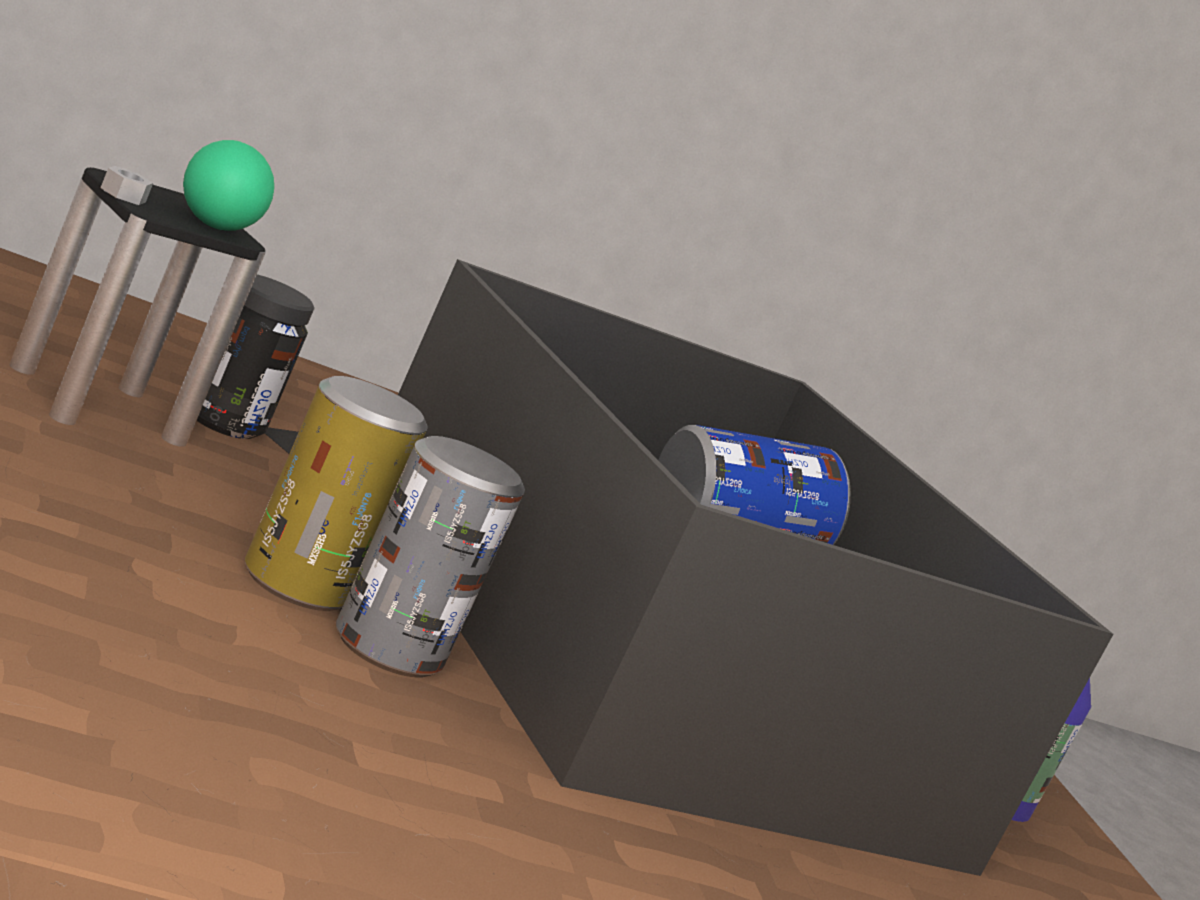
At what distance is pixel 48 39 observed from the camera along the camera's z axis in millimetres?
3485

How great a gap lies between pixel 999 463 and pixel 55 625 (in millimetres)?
3704

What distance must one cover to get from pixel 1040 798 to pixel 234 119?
2630mm

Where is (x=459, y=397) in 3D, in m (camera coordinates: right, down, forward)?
(-0.091, -0.034, 1.300)

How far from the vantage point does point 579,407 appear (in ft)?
3.802

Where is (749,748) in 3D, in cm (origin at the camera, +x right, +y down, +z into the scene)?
(8.2, 16.4, 110.3)

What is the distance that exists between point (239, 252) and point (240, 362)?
10.7 centimetres

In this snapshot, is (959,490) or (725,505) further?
(959,490)

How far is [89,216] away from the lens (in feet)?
4.189

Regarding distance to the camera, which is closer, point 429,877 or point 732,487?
point 429,877

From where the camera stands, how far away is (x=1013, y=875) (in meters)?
1.237

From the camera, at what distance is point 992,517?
4.551m

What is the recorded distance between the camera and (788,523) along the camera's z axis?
127.8cm

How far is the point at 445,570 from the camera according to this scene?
1090mm

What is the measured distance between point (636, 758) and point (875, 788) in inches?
6.26

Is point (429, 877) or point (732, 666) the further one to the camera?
point (732, 666)

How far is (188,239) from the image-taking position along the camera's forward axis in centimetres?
123.6
